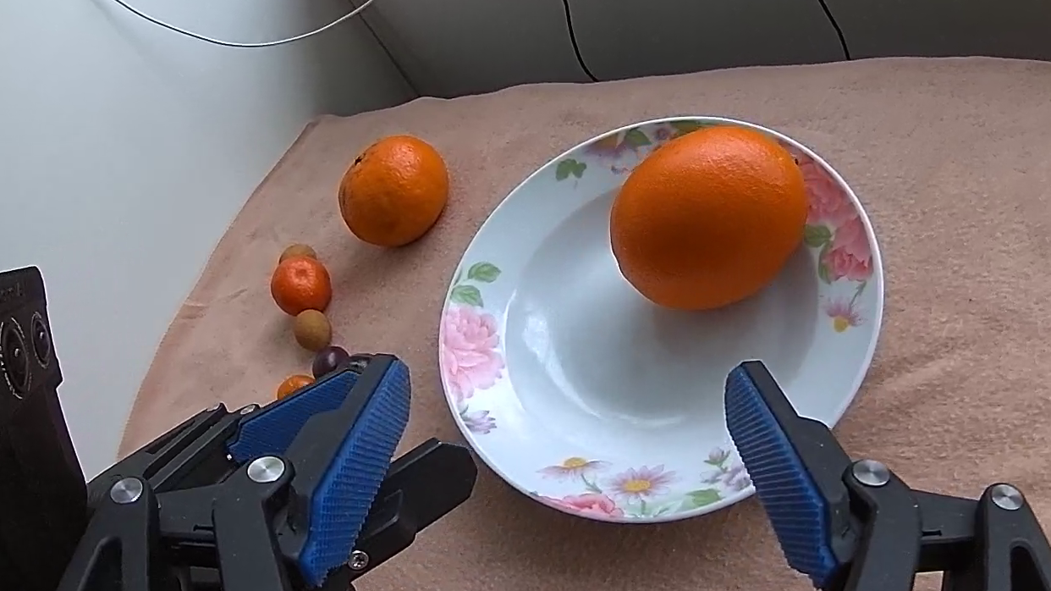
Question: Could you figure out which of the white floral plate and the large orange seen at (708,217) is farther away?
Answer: white floral plate

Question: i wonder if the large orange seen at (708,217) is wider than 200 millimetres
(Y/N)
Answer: N

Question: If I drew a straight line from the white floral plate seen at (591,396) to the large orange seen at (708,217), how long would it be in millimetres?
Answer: 86

